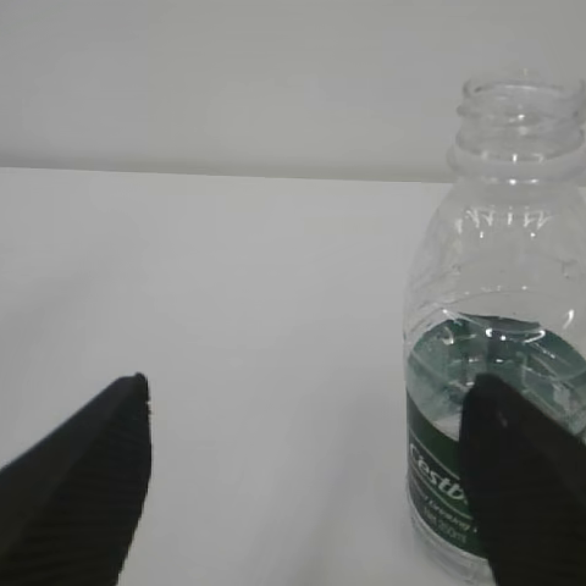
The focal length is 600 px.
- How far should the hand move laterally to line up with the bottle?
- Right: 5.7 centimetres.
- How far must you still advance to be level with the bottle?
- Roughly 4.3 centimetres.
